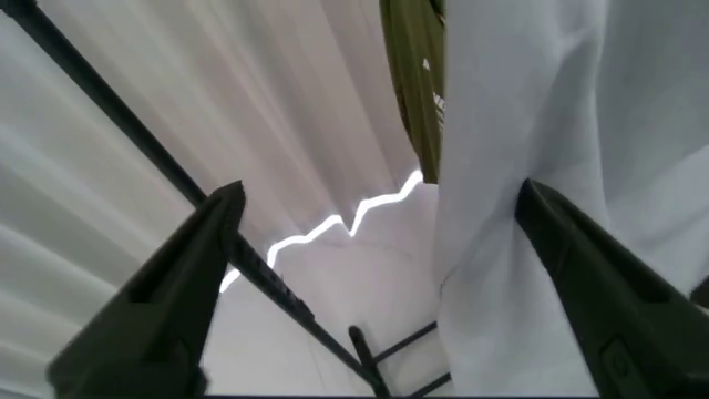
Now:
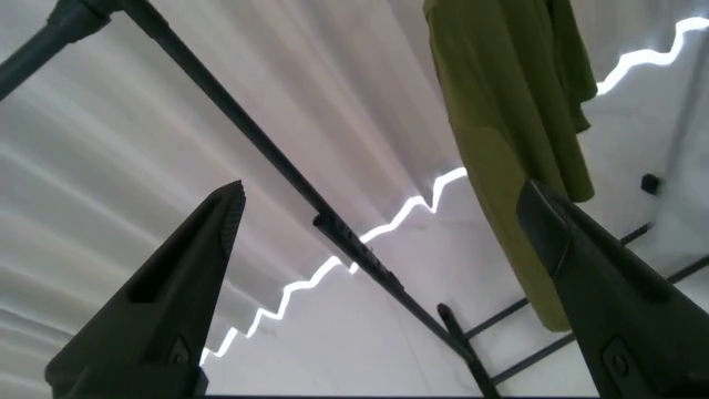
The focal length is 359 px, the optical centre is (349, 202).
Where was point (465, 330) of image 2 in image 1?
[374, 354]
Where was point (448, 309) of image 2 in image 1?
[359, 331]
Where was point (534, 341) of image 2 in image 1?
[437, 367]
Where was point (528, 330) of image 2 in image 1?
[433, 355]
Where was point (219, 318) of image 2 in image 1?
hidden
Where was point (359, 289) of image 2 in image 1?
[270, 307]
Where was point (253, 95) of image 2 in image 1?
[165, 92]
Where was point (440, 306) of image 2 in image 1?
[351, 328]
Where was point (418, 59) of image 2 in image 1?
[348, 79]
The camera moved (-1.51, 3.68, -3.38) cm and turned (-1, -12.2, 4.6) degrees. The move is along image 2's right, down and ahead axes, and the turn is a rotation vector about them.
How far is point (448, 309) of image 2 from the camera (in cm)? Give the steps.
Same point in image 1: (359, 331)
Lens distortion: small
With the camera's turn undone = (359, 331) rotated by (1, 12.2, -4.6) degrees = (447, 324)
Shift in y = 324 - 309 = 15 px
Pixels from centre = 324 - 202 = 122 px
Depth = (focal length * move down - pixels from centre * move ahead) / shift = (359 * 3.68 - 122 * (-3.38)) / 15 = (1321.12 - (-412.36)) / 15 = 1733.48 / 15 = 115.6 cm
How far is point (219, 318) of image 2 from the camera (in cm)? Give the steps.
Same point in image 1: hidden, so can't triangulate
Estimated depth ≈ 146.3 cm
